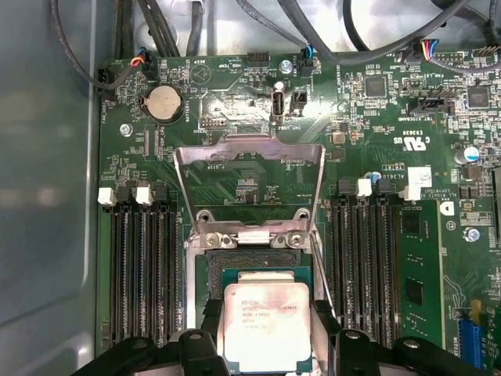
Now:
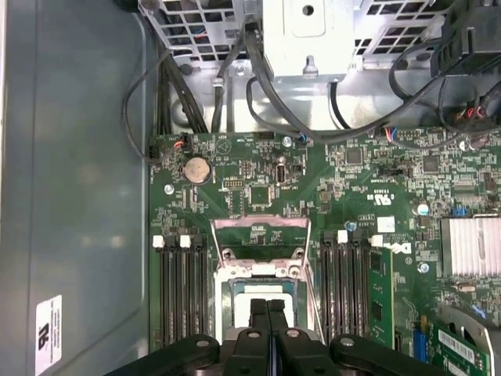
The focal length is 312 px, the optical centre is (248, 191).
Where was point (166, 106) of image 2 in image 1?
[127, 27]
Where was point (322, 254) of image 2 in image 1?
[333, 216]
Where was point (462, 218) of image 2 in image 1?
out of view
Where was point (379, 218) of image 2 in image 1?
[410, 169]
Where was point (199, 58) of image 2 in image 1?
out of view
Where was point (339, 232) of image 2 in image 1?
[359, 181]
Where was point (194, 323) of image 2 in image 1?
[157, 313]
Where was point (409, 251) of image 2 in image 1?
[451, 213]
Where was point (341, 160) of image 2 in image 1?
[359, 92]
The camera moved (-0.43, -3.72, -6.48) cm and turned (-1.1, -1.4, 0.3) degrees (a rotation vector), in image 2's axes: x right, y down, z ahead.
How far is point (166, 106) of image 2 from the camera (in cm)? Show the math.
Same point in image 1: (127, 27)
Lens distortion: small
Without the rotation = (127, 27) rotated by (1.1, 1.4, -0.3) degrees = (134, 21)
Parallax in y = 21 - 106 = -85 px
Pixels from centre = 21 - 191 = -170 px
Depth = (focal length * move down - pixels from centre * move ahead) / parallax = (312 * (-3.72) - (-170) * (-6.48)) / (-85) = (-1160.64 - 1101.6) / (-85) = -2262.24 / (-85) = 26.6 cm
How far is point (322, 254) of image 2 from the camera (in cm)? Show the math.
Same point in image 1: (333, 216)
Lens distortion: small
Without the rotation = (333, 216) rotated by (1.1, 1.4, -0.3) degrees = (341, 210)
Parallax in y = 210 - 254 = -44 px
Pixels from centre = 210 - 191 = 19 px
Depth = (focal length * move down - pixels from centre * move ahead) / parallax = (312 * (-3.72) - 19 * (-6.48)) / (-44) = (-1160.64 - (-123.12)) / (-44) = -1037.52 / (-44) = 23.6 cm
